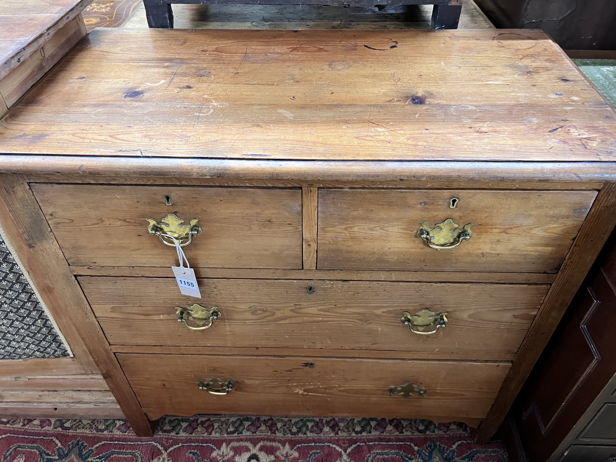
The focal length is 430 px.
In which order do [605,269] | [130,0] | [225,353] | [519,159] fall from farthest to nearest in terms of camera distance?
[130,0] → [225,353] → [605,269] → [519,159]

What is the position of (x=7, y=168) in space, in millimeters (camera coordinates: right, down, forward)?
(-451, -94, 653)

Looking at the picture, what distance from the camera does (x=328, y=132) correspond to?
2.29ft

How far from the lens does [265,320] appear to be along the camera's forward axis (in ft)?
2.97

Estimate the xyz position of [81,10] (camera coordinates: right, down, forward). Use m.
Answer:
(-0.48, -0.47, 0.92)

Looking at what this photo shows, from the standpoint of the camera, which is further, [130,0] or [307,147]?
[130,0]

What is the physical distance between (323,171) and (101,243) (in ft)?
1.41

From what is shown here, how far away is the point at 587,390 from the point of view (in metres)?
0.86

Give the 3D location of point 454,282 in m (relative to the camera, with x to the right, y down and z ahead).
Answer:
(0.28, 0.10, 0.82)

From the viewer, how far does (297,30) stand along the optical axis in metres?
1.01

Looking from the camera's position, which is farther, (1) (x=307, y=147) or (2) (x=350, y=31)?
(2) (x=350, y=31)

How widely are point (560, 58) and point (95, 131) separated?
2.99ft

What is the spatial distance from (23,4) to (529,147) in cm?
101

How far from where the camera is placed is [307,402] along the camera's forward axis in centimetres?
110

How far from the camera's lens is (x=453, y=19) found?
3.31 ft

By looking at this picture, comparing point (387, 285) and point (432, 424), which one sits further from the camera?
point (432, 424)

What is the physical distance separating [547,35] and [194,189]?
0.89 m

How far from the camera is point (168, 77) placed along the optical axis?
838 mm

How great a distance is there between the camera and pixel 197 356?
39.0 inches

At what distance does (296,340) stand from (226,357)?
0.17 meters

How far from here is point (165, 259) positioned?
80 centimetres

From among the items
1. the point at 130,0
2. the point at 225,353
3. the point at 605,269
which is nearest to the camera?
the point at 605,269

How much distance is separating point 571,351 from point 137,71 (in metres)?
1.06
